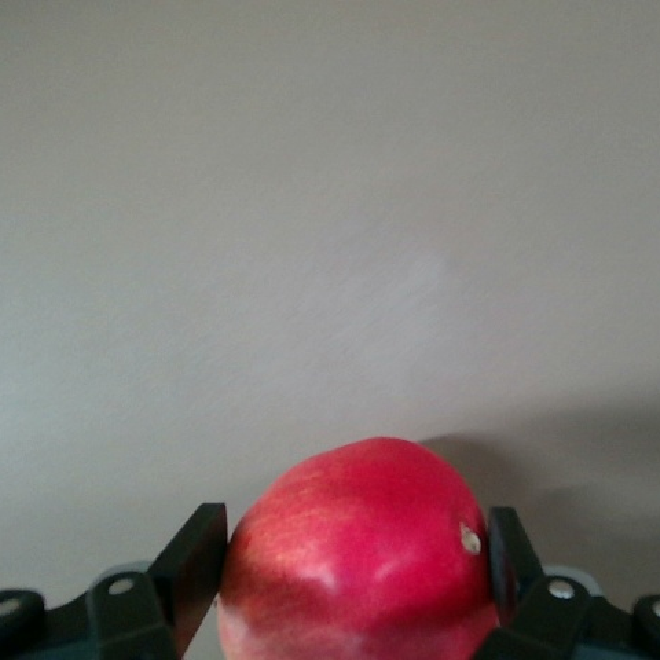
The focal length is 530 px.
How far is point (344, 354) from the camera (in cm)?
21.4
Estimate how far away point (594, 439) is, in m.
0.190
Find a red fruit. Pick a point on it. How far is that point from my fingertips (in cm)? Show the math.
Where the fingertips would meet: pixel (361, 525), depth ≈ 16.4 cm
Red fruit: pixel (358, 560), depth ≈ 12.1 cm
Ahead = object depth - fingertip depth = 12.1 - 16.4 = -4.3 cm
Right of the fingertips ≈ 0.2 cm
Down from the fingertips ≈ -0.7 cm
Total distance = √(ahead² + right² + down²) = √((-4.3)² + 0.2² + (-0.7)²) = 4.4 cm
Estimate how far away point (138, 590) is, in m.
0.108
